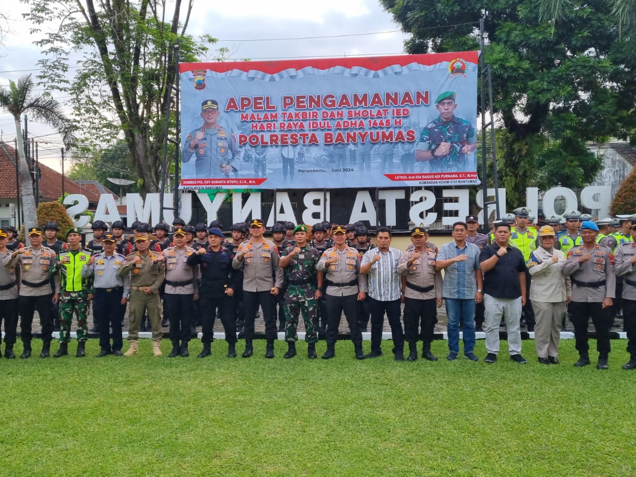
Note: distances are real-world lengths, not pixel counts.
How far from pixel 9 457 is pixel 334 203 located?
35.4 feet

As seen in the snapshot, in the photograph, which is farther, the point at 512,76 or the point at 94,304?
the point at 512,76

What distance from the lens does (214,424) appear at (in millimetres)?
4821

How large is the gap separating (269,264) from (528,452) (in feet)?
13.3

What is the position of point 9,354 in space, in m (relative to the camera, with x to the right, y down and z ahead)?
(-4.08, 1.53, 7.35)

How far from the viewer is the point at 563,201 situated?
48.6 feet

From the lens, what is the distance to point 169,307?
7.50 metres

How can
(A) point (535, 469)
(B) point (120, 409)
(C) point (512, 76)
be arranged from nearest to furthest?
(A) point (535, 469) < (B) point (120, 409) < (C) point (512, 76)

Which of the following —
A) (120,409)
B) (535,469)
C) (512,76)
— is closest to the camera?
(535,469)

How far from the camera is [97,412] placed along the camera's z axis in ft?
16.8

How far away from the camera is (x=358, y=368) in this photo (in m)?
6.75

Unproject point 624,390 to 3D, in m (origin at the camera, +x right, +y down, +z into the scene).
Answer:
(3.04, 1.51, 5.84)

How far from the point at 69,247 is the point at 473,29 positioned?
1542cm

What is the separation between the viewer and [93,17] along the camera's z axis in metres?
18.1

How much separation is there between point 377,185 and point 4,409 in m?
9.62

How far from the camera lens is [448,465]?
13.3 ft

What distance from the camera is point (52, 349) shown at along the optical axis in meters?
7.84

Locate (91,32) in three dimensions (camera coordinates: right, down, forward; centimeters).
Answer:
(-716, -652, 1772)

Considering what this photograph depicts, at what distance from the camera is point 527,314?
9075 millimetres

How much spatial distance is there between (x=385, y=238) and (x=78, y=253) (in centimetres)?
402

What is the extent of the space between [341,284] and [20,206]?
99.7ft

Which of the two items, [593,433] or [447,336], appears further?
[447,336]

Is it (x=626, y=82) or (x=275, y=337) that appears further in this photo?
(x=626, y=82)
